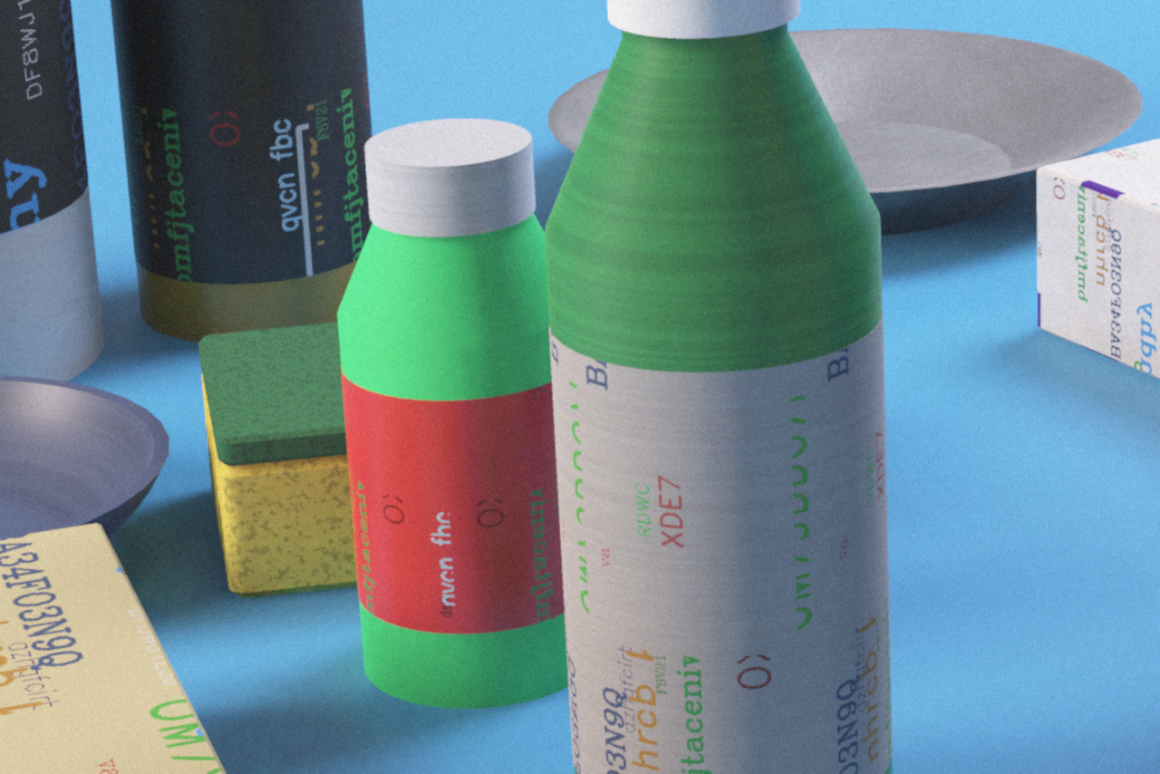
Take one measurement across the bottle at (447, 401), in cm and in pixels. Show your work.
Real size ~ 10.7 cm
Endpoints: (432, 120), (464, 708)
Apparent size = sqrt((464 - 432)**2 + (708 - 120)**2) = 589 px
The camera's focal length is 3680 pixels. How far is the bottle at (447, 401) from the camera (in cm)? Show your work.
Distance from the camera = focal length * real size / apparent size = 3680 * 10.7 / 589 = 66.9 cm
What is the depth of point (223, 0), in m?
0.841
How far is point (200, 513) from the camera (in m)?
0.771
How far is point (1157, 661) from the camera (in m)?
0.680
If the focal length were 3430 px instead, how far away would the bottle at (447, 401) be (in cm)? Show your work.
Distance from the camera = focal length * real size / apparent size = 3430 * 10.7 / 589 = 62.3 cm
